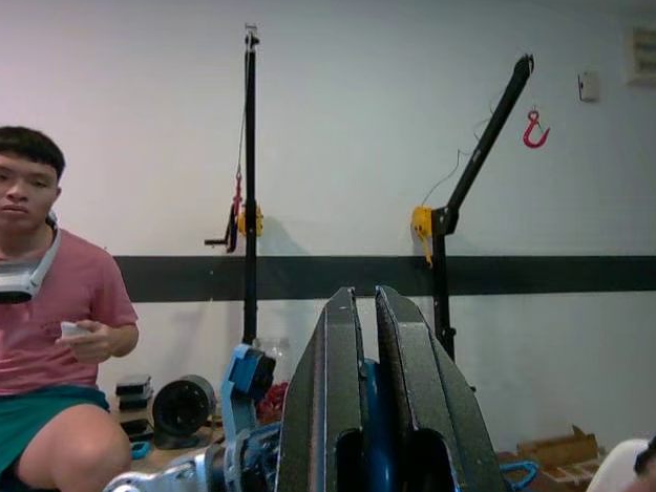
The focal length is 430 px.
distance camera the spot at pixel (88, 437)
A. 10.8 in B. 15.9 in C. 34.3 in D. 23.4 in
C. 34.3 in
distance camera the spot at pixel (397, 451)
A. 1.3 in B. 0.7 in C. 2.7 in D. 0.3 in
C. 2.7 in
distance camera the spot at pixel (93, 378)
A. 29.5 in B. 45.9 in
B. 45.9 in
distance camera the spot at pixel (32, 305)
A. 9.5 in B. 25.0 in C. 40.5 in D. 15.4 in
C. 40.5 in
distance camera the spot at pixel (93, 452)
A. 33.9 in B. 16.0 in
A. 33.9 in
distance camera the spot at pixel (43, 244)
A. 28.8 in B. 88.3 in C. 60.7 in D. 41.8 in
D. 41.8 in
